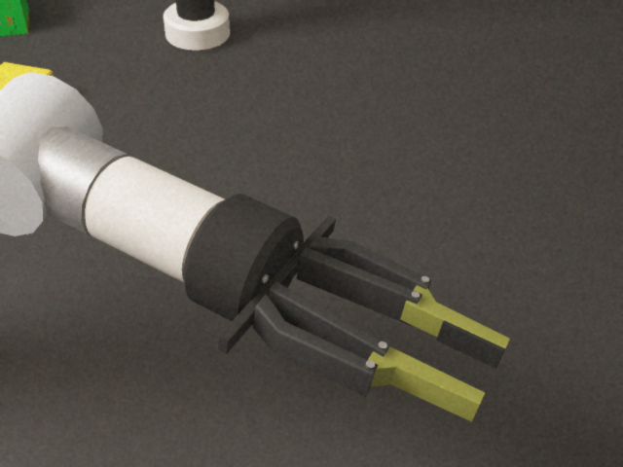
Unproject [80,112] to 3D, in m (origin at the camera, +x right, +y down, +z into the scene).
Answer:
(-0.146, -0.076, 0.486)

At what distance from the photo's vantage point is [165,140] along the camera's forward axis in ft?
2.818

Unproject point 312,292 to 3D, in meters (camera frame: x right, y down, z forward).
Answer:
(0.001, 0.053, 0.699)

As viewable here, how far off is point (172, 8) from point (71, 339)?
1.719 feet

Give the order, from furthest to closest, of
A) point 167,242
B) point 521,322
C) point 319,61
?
point 319,61
point 521,322
point 167,242

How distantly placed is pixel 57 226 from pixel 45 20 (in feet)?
1.385

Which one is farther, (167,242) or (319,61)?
(319,61)

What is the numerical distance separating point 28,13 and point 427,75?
0.552m

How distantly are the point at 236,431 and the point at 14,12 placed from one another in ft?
2.232

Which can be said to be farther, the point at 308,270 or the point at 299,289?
the point at 299,289

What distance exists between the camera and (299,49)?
100.9 centimetres

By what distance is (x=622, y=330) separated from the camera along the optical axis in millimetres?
675

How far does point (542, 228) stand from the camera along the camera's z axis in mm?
769

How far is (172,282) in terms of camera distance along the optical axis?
0.704 m

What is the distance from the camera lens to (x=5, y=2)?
98.5 centimetres

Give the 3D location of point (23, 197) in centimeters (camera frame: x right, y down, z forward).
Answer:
(-16.9, -2.1, 45.3)

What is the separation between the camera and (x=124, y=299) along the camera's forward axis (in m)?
0.688

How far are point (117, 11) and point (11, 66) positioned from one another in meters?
0.224

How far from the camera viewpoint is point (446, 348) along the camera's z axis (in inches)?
25.83

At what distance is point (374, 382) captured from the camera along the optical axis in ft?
1.272

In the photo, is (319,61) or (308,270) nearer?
(308,270)

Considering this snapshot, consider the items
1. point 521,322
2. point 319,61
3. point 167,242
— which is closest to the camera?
point 167,242

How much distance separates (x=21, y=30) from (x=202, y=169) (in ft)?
1.261
